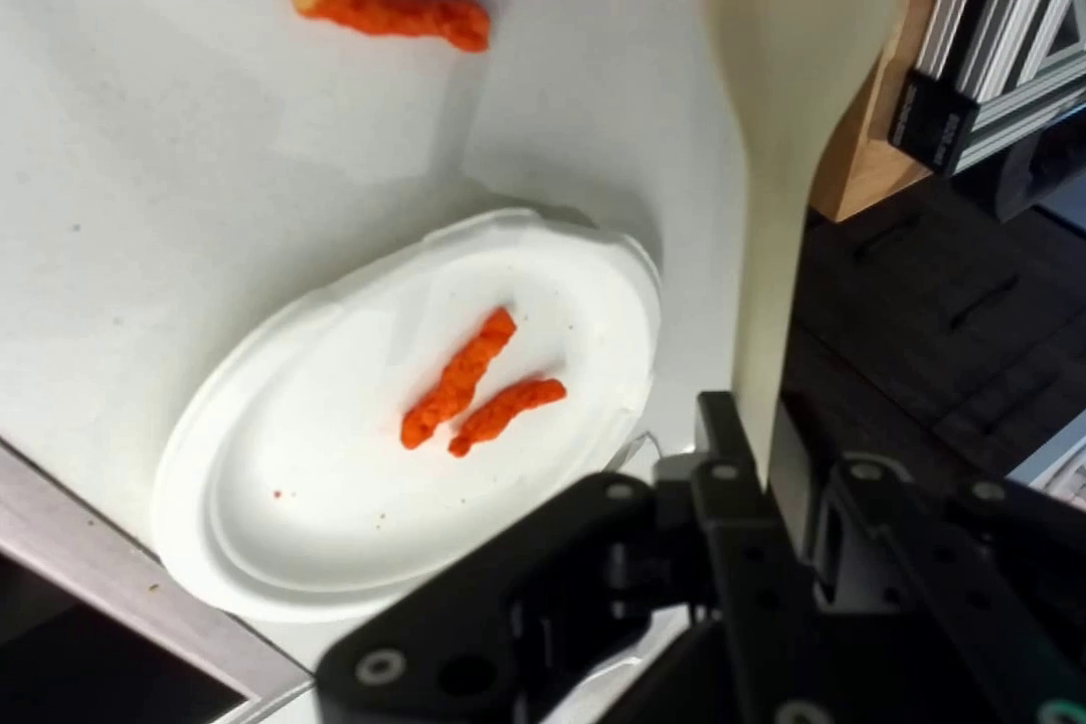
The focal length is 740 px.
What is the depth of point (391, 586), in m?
0.24
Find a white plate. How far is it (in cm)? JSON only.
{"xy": [309, 514], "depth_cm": 20.9}
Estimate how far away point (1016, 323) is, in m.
1.61
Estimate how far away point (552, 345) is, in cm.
22.6
